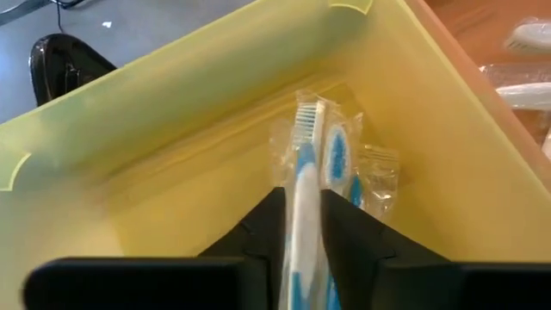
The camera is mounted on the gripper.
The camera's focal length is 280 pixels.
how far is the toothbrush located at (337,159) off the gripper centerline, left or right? Close to 1.8cm to the right.
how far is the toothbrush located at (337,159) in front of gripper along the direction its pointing I'd say 2.7cm.
